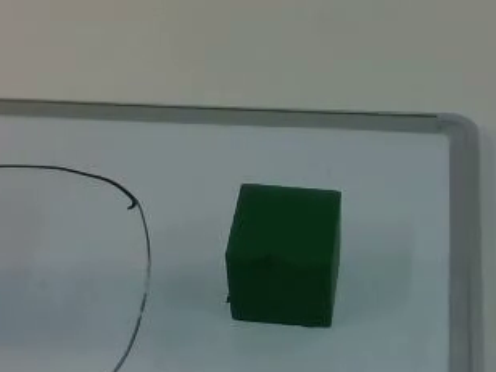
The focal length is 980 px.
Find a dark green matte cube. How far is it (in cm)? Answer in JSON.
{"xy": [284, 255], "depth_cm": 44.9}
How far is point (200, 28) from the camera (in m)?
0.67
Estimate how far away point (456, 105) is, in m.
0.60
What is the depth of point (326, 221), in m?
0.46
